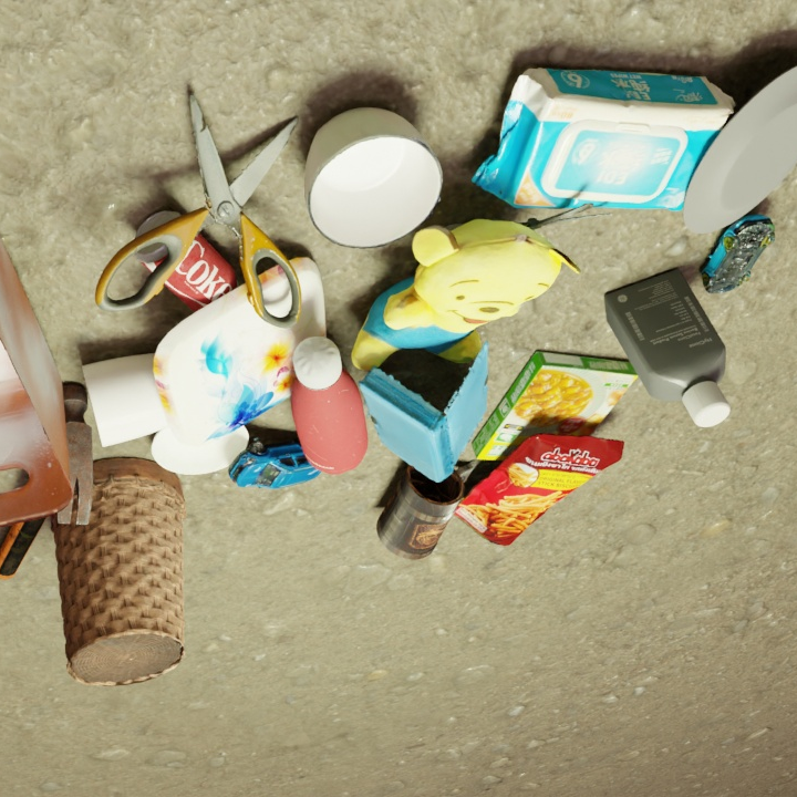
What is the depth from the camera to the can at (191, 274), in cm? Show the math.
Edge pixels: (145, 219), (220, 297)
Real span across the line of sight: about 9.5 cm
Span in the image = sqrt((220 - 145)^2 + (297 - 219)^2) = 108 px
Focal length: about 1020 px
Distance from the camera = focal length * real span / span in the image = 1020 * 9.5 / 108 = 89.7 cm
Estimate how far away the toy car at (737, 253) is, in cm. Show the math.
Edge pixels: (760, 214), (709, 293)
Real span across the line of sight: about 9.7 cm
Span in the image = sqrt((760 - 709)^2 + (293 - 214)^2) = 94 px
Distance from the camera = focal length * real span / span in the image = 1020 * 9.7 / 94 = 105.3 cm
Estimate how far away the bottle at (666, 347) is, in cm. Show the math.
Edge pixels: (634, 281), (715, 425)
Real span across the line of sight: about 16.9 cm
Span in the image = sqrt((715 - 634)^2 + (425 - 281)^2) = 165 px
Distance from the camera = focal length * real span / span in the image = 1020 * 16.9 / 165 = 104.5 cm
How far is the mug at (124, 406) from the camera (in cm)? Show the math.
Edge pixels: (115, 358), (133, 440)
Real span across the line of sight: about 8.3 cm
Span in the image = sqrt((133 - 115)^2 + (440 - 358)^2) = 84 px
Distance from the camera = focal length * real span / span in the image = 1020 * 8.3 / 84 = 100.8 cm
